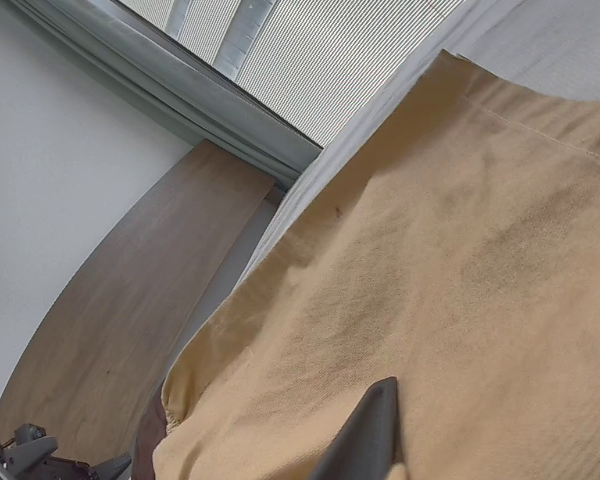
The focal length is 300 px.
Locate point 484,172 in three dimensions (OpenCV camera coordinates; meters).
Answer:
(0.094, -0.035, 0.134)

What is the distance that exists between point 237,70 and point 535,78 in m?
1.332

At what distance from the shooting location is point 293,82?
44.98 inches

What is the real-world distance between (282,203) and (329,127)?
1.248 ft

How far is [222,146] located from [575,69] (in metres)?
1.391

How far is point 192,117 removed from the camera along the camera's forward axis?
1282 mm

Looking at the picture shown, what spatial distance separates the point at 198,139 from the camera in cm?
138.0

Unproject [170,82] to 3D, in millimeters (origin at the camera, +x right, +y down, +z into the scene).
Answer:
(-572, -629, 1184)

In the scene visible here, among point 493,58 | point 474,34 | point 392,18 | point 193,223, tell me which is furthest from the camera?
point 193,223

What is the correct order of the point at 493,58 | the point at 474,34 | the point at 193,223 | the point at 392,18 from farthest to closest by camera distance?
the point at 193,223 > the point at 392,18 > the point at 474,34 > the point at 493,58

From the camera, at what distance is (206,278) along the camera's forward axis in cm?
108.1

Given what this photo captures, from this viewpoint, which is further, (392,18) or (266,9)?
(266,9)

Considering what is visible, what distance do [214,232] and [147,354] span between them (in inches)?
19.30

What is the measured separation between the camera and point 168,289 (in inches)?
39.77

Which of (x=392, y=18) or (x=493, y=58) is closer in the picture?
(x=493, y=58)

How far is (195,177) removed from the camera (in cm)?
126.7

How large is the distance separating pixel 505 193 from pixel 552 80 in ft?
0.238

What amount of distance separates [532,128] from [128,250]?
3.765 ft

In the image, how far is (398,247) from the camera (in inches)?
6.44

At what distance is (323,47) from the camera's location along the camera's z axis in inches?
39.61

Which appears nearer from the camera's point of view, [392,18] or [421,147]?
[421,147]

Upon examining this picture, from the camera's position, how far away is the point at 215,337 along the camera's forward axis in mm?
354

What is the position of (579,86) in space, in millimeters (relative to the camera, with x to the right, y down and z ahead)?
(117, -70, 83)
